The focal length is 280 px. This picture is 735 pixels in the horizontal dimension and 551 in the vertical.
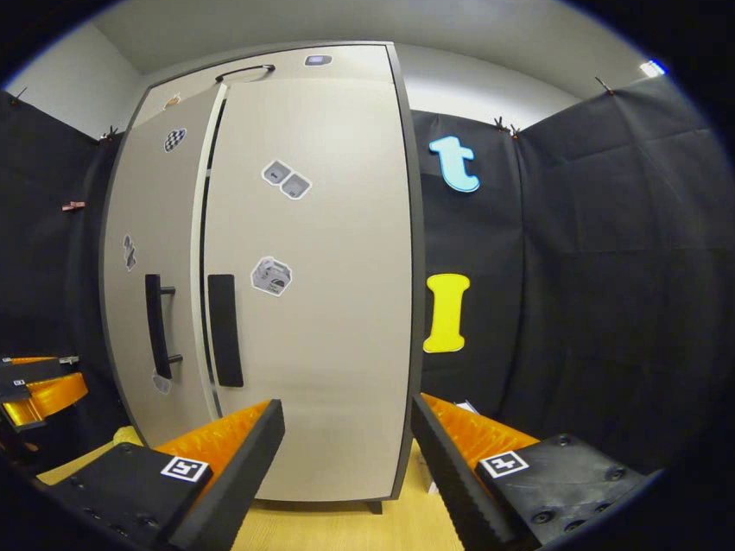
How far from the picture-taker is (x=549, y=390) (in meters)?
0.828

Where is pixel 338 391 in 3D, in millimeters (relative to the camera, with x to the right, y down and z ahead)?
(-35, 172, 329)

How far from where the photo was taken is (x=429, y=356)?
1.023 metres

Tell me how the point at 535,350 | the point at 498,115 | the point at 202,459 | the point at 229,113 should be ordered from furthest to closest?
the point at 498,115 → the point at 535,350 → the point at 229,113 → the point at 202,459

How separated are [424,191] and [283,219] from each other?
84.5 centimetres

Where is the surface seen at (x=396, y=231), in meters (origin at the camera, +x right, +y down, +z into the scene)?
(0.036, -0.061, 0.337)

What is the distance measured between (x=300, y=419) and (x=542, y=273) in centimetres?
104.3

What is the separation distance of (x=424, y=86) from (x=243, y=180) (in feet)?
4.309

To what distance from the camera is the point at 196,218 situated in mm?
301

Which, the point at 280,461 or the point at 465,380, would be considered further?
the point at 465,380

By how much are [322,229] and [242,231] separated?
0.334 feet

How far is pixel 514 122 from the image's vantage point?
3.577 feet

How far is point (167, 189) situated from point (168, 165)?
0.047 m

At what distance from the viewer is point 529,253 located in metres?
1.027

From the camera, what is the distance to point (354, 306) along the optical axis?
13.02 inches

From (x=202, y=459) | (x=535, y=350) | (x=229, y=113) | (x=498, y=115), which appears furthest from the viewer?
(x=498, y=115)

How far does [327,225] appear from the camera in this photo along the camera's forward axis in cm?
32.6

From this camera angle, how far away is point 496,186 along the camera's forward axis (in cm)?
105.7

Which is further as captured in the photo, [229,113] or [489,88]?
[489,88]

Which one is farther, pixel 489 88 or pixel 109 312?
pixel 489 88

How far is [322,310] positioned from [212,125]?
34.4 cm

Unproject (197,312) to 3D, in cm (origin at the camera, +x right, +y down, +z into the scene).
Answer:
(-21.6, 5.4, 30.2)

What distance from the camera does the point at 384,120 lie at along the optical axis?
33.6 centimetres
